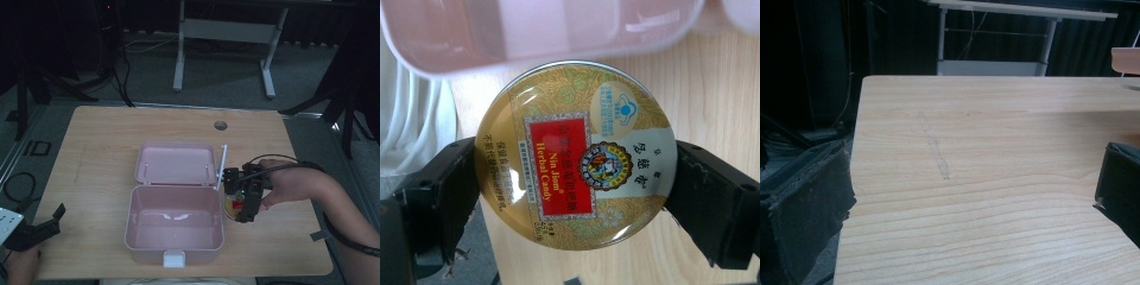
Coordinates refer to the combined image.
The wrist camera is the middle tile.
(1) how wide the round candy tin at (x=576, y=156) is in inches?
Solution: approximately 2.6 in
